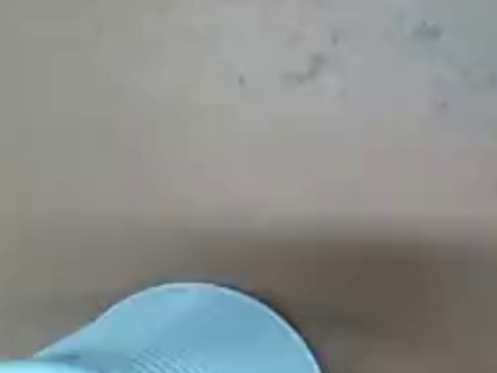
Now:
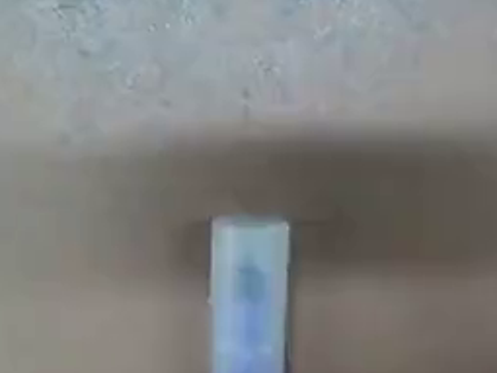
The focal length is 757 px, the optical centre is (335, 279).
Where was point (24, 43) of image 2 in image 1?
[470, 125]
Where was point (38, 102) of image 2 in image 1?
[470, 165]
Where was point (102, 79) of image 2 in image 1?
out of view
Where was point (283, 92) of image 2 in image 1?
out of view
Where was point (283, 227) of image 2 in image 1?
out of view
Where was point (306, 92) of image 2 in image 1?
out of view
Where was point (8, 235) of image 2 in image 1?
[426, 251]
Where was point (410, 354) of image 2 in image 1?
out of view
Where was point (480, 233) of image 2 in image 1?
out of view
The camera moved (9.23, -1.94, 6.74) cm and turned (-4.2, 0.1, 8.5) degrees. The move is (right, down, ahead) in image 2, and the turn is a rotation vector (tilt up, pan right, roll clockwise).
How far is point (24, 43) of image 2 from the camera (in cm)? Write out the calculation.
In image 1: (470, 125)
Lens distortion: small
Corrected for the turn = (470, 125) rotated by (4.2, -0.1, -8.5) degrees = (442, 48)
Parallax in x = 442 - 24 = 418 px
Pixels from centre = 442 - 335 = 107 px
Depth = (focal length · move right - pixels from centre · move ahead) / parallax = (757 · 9.23 - 107 · 6.74) / 418 = (6987.11 - 721.18) / 418 = 6265.93 / 418 = 15.0 cm
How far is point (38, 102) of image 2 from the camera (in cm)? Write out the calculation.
In image 1: (470, 165)
Lens distortion: small
Corrected for the turn = (470, 165) rotated by (4.2, -0.1, -8.5) degrees = (448, 89)
Parallax in x = 448 - 38 = 410 px
Pixels from centre = 448 - 335 = 113 px
Depth = (focal length · move right - pixels from centre · move ahead) / parallax = (757 · 9.23 - 113 · 6.74) / 410 = (6987.11 - 761.62) / 410 = 6225.49 / 410 = 15.2 cm
